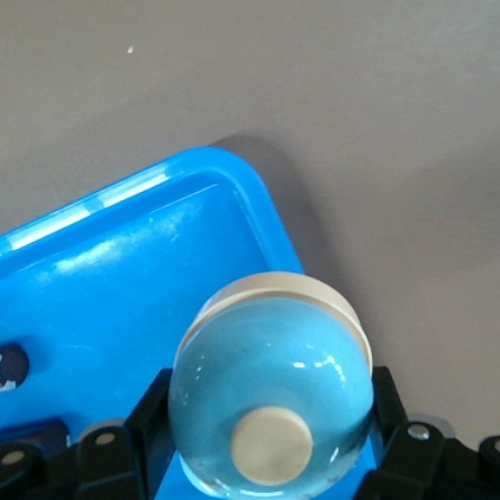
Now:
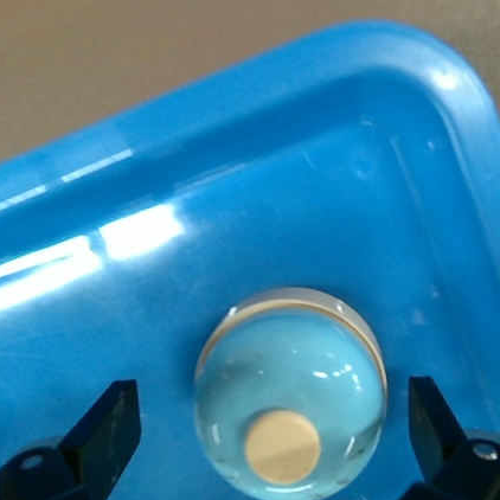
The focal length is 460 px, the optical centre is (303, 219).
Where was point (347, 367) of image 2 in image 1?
moved
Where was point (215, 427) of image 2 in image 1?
moved
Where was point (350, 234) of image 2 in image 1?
[220, 241]
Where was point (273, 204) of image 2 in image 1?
[179, 227]
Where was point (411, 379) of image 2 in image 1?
on the gripper
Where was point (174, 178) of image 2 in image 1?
[124, 217]
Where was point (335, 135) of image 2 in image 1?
[207, 190]
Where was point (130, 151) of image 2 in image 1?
[96, 212]
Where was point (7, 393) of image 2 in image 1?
[50, 331]
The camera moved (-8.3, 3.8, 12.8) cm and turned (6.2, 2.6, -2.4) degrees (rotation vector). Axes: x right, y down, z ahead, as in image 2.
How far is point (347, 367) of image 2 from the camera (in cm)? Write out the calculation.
Same point in image 1: it moved, so can't triangulate
Depth: about 13.1 cm
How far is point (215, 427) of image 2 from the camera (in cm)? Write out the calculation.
Same point in image 1: it moved, so can't triangulate
Depth: about 13.2 cm
